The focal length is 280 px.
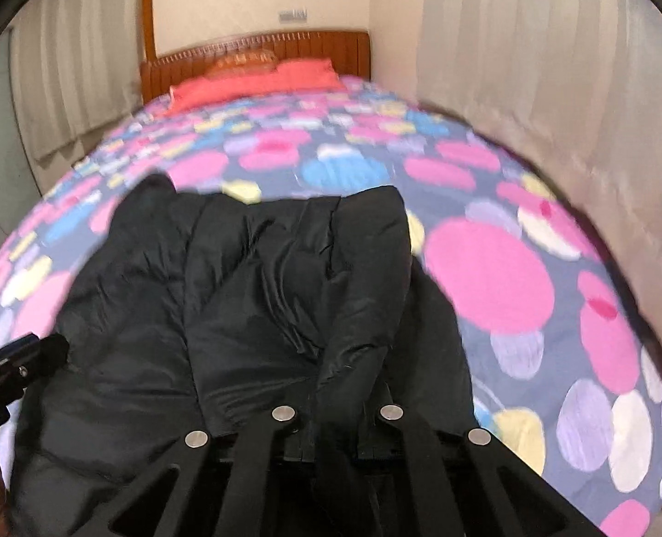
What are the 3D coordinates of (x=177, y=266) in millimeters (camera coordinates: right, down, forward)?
(-134, -4, 220)

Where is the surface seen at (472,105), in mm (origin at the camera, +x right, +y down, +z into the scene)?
(375, -451, 601)

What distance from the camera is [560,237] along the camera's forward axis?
0.32 m

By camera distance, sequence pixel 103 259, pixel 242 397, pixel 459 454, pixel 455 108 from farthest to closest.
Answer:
1. pixel 455 108
2. pixel 103 259
3. pixel 242 397
4. pixel 459 454

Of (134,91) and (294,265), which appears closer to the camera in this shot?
(294,265)

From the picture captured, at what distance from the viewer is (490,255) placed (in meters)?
0.29

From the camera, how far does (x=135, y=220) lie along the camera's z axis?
0.750ft

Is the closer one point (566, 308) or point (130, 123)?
point (566, 308)

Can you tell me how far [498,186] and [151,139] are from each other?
3.443 feet

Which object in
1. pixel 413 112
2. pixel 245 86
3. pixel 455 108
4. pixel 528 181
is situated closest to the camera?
pixel 528 181

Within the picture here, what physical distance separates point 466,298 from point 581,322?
0.15 m

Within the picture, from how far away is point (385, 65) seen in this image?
3.967ft

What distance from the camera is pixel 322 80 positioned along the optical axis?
1.16 metres

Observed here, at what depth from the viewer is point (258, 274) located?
20.2cm

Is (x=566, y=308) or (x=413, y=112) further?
(x=413, y=112)

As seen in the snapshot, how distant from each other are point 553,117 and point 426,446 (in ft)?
2.04

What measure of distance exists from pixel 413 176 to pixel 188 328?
0.40 m

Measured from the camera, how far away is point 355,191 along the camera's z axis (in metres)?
0.40

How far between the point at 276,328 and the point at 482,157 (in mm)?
582

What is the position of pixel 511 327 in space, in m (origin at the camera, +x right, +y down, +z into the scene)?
(0.173, 0.053, 0.226)

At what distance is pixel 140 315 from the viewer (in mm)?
205

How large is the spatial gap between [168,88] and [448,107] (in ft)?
5.40

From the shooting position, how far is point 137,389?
0.535 ft
